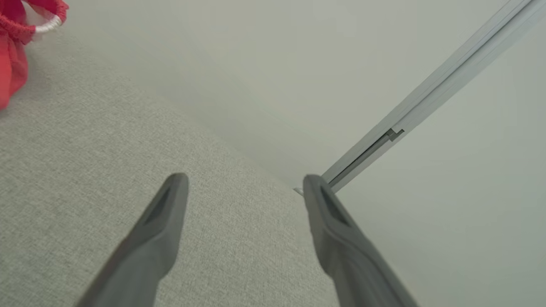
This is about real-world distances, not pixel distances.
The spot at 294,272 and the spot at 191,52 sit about 52.6 cm from each other.
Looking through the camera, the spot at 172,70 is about 67.3 cm away.
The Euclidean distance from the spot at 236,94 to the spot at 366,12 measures 30.7 cm.
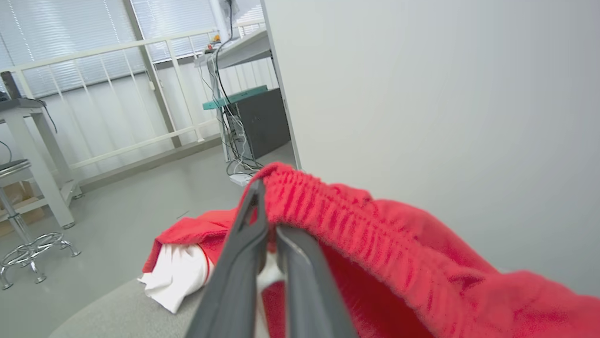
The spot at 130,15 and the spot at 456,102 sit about 267.2 cm from each other.
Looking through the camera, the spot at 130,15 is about 226.9 cm away.
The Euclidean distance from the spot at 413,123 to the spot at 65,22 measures 271.0 cm.
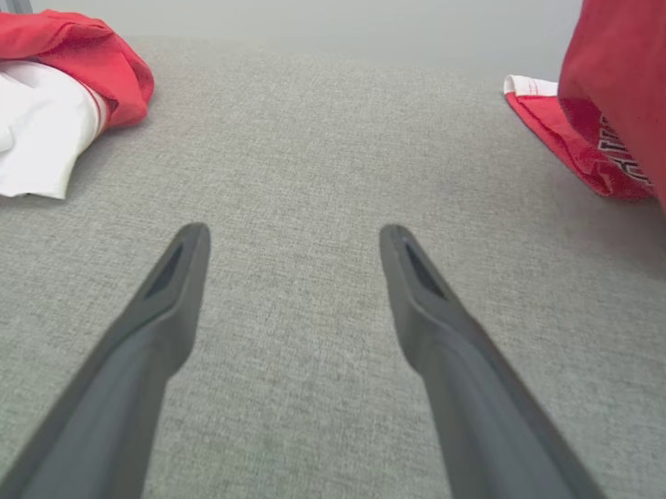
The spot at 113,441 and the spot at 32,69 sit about 24.8 cm from each other.
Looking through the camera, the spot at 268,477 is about 14.8 cm away.
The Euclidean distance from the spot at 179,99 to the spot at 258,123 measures 6.8 cm.
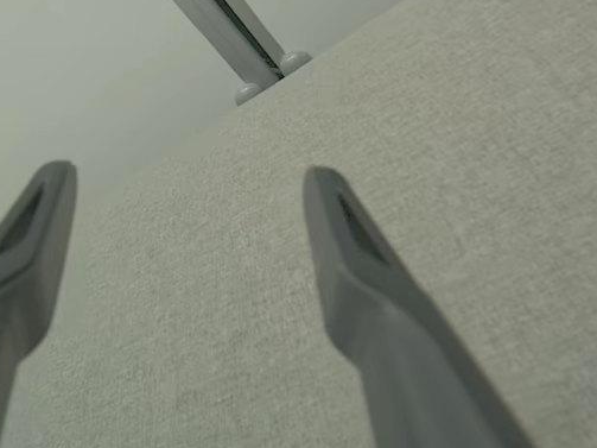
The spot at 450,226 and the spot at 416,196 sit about 2.4 cm from each other.
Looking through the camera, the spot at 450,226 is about 24.1 cm away.
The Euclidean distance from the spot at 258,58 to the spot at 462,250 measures 52.9 cm.
